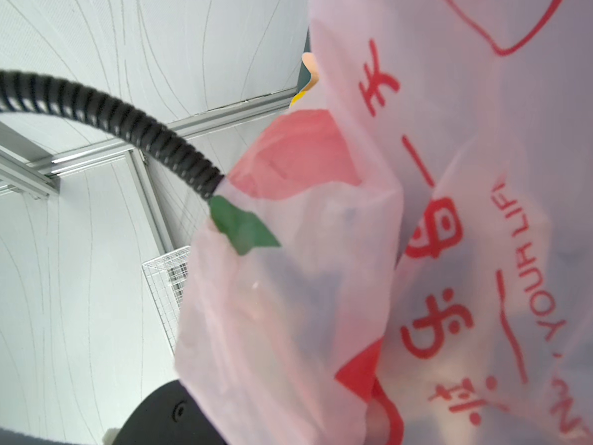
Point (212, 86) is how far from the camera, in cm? 71.3 cm
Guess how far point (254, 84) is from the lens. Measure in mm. 759 mm
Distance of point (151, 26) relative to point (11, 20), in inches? 6.2 in
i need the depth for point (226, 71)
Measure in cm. 68.8 cm
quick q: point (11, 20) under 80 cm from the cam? Yes
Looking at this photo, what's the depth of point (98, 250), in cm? 71.8 cm
